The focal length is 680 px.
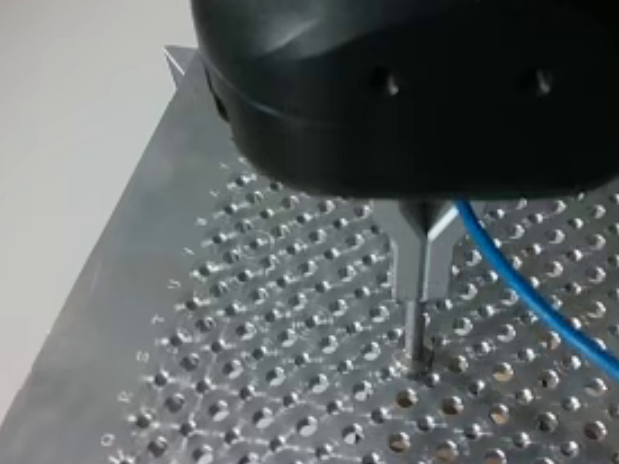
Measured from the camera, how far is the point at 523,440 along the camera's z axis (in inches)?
11.07

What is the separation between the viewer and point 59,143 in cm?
44.3

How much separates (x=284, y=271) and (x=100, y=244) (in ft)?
0.324

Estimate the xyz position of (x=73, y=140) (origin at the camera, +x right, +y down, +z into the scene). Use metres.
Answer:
(-0.146, -0.056, 0.443)

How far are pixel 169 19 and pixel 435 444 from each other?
37.5cm

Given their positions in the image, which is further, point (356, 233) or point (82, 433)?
point (356, 233)

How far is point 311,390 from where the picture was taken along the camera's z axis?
0.303m

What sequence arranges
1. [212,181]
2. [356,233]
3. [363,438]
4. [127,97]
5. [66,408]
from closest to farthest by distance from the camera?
[363,438] → [66,408] → [356,233] → [212,181] → [127,97]

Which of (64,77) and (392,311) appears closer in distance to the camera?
(392,311)

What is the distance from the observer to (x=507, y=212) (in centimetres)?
35.0

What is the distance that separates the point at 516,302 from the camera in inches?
12.50

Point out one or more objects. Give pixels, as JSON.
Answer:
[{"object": "cable", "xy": [608, 366]}]

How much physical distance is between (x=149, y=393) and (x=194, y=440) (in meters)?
0.032

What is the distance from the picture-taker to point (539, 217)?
0.347m

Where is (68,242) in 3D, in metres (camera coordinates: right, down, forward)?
(-0.130, 0.006, 0.387)

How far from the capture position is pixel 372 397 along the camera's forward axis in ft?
0.976

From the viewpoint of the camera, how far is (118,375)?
1.045ft

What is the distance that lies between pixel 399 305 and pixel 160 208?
0.141m
